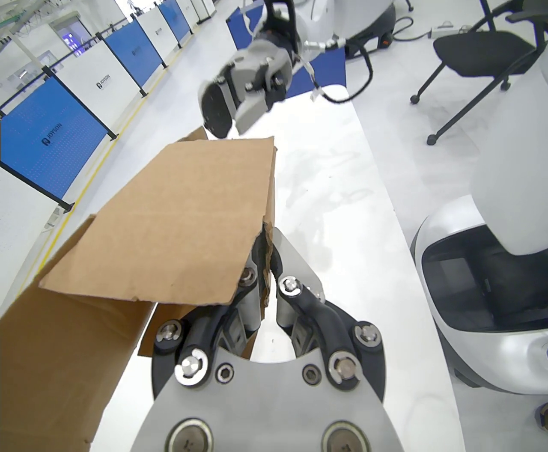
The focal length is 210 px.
Find the depth of the carton near x=171, y=223. A rough figure will do. Answer in a sentence.
The depth is 78mm.
How far does the spot at pixel x=206, y=164 lie from the point of view of this shot? A rough figure will do. Tell me briefly.
Somewhere near 111mm.
I'm trying to figure out if the spot at pixel x=363, y=293 or the spot at pixel x=170, y=41 is closer to the camera. Which? Answer in a sentence.
That's the spot at pixel x=363, y=293.
i need the depth for the spot at pixel x=466, y=290
A rough figure will do. Tell me briefly.
Roughly 591mm.
distance from camera to the spot at pixel x=185, y=12? A rough figure will do. Tell me briefly.
Around 4830mm.
checking depth order, the spot at pixel x=414, y=90 or the spot at pixel x=204, y=206 nearer the camera? Answer in a sentence.
Pretty sure it's the spot at pixel x=204, y=206.
